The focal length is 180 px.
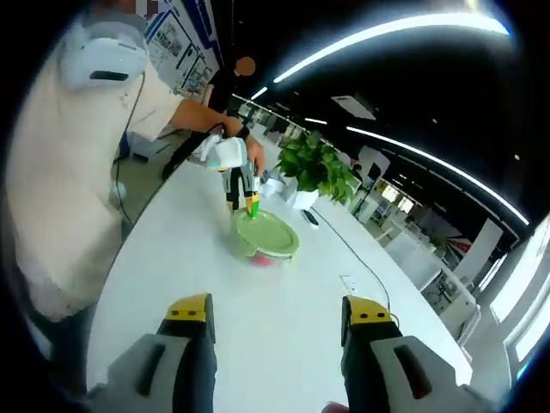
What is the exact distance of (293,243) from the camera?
16.28 inches

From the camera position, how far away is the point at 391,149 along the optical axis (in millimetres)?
4298

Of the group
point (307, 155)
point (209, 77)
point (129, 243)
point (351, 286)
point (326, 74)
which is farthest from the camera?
point (209, 77)

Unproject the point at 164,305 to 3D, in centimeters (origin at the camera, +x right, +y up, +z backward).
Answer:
(-18.1, -14.1, -20.4)

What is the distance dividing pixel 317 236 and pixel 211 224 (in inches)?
16.18

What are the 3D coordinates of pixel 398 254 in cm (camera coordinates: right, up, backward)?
(78.4, -28.9, -106.2)

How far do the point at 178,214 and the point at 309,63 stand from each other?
3.710 metres

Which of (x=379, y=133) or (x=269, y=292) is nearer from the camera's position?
(x=269, y=292)

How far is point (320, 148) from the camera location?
700 mm

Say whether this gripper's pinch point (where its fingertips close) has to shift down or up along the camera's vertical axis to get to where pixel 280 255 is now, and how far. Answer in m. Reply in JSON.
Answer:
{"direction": "down", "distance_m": 0.031}

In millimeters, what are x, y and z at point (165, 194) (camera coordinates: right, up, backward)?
(-331, 49, -427)

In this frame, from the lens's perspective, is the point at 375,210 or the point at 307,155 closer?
the point at 307,155

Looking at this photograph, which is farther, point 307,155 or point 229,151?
point 307,155

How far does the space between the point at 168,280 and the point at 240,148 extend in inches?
11.21

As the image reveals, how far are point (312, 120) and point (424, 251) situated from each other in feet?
17.288

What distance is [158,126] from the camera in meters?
0.337

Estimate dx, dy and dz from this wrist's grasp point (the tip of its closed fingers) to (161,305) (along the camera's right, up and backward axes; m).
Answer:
(-0.196, -0.084, -0.074)

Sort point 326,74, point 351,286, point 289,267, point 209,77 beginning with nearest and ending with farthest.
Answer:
1. point 289,267
2. point 351,286
3. point 326,74
4. point 209,77

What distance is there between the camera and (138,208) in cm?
119.9

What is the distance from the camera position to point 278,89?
4938 mm

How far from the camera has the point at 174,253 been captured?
0.979ft

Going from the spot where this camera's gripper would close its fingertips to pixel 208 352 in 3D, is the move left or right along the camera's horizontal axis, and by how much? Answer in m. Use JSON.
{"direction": "left", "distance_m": 0.045}

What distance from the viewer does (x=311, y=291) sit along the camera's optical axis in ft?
1.341

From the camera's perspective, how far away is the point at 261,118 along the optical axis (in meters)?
5.043

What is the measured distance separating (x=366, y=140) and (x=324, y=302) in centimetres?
548.7

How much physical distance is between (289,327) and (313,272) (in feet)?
0.692

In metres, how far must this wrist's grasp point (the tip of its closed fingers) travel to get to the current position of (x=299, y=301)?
0.272
